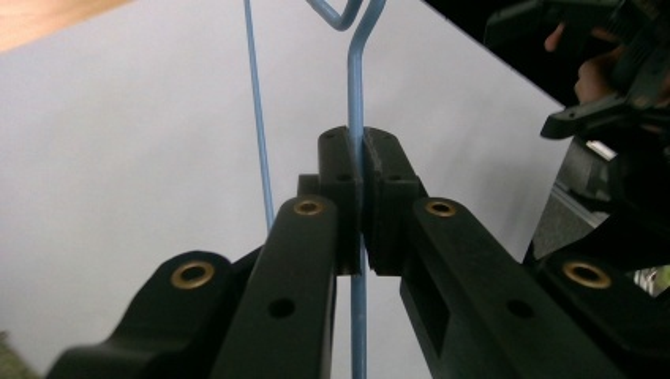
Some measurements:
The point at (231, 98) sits 0.344 metres from the camera.
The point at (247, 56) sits 0.372 metres from the camera.
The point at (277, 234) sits 0.069 metres from the camera.
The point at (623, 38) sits 0.232 metres from the camera.
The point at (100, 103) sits 0.301 metres from the camera.
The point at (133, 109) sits 0.308 metres from the camera.
